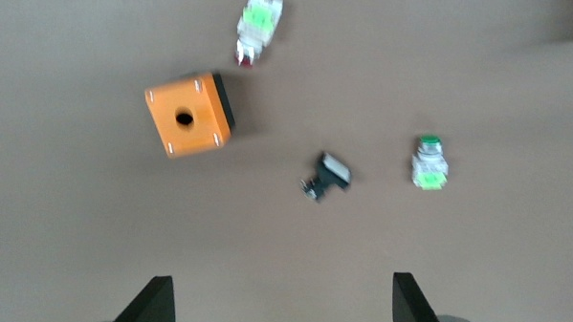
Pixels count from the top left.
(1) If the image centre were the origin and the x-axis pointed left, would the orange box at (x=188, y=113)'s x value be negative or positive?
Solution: positive
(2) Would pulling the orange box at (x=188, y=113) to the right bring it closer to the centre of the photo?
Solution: yes
